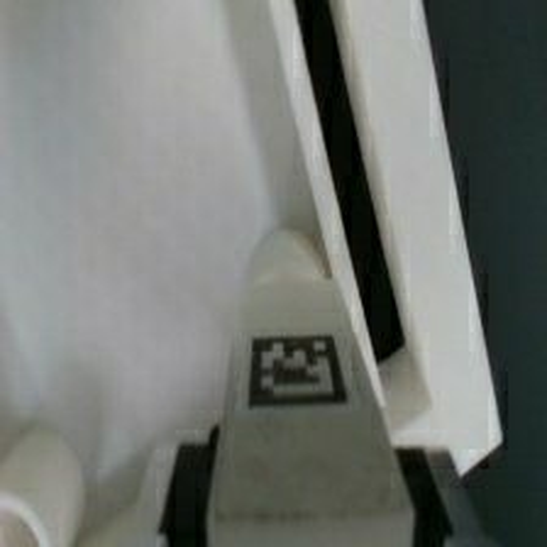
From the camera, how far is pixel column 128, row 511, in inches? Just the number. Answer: 6.6
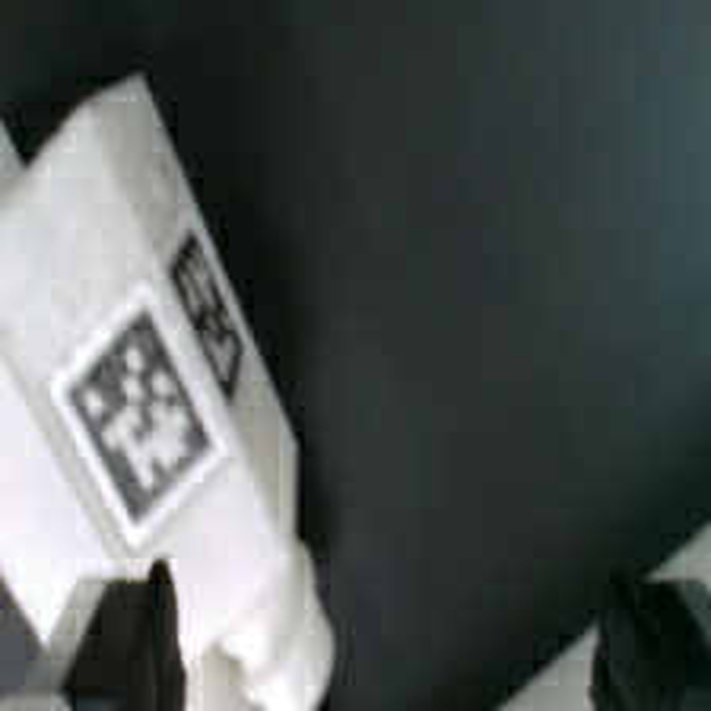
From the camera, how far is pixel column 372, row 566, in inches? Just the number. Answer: 5.7
